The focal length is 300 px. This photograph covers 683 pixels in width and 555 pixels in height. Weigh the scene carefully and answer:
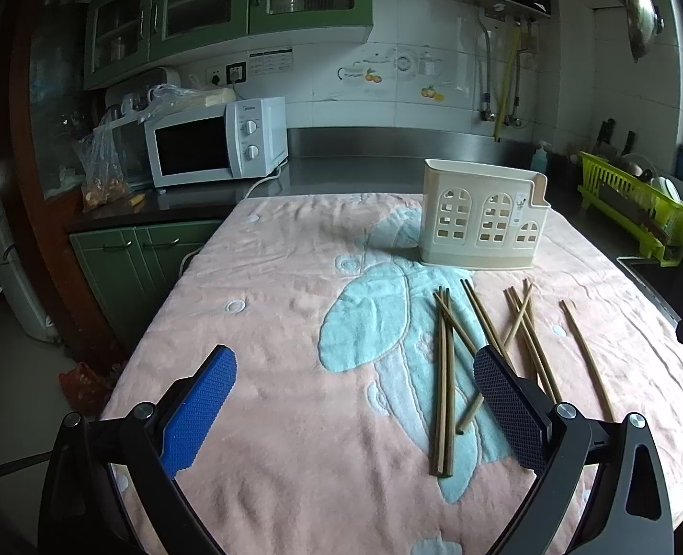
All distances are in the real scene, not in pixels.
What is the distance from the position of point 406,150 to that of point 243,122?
65.9 centimetres

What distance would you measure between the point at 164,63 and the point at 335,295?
1072mm

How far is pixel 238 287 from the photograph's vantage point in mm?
376

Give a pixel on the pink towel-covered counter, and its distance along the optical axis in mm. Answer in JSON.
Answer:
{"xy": [267, 338], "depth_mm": 303}

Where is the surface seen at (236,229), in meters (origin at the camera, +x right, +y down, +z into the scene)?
(-0.196, -0.088, 0.524)

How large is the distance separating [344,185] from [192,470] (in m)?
0.719

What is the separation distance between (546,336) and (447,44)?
114.1 centimetres

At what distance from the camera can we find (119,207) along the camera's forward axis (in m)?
0.764

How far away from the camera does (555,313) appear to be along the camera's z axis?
0.313 metres

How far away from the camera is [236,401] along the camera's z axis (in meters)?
0.239

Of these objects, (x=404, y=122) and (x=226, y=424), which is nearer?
(x=226, y=424)

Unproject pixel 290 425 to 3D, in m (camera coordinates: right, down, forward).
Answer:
(-0.043, 0.124, 0.222)

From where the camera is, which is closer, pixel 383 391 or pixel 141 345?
pixel 383 391

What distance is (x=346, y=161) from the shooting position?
1.015m

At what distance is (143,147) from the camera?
0.856 metres

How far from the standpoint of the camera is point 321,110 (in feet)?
3.349

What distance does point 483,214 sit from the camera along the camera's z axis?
35.3cm

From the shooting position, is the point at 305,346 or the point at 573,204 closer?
the point at 305,346
